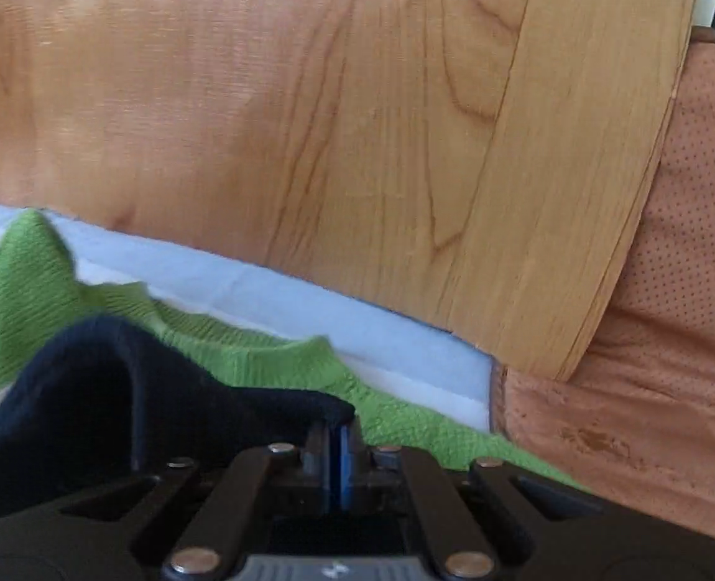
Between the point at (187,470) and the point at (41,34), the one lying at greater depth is the point at (41,34).
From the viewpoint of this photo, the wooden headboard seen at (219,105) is twenty-three centimetres away.
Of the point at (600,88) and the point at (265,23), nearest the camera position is the point at (600,88).
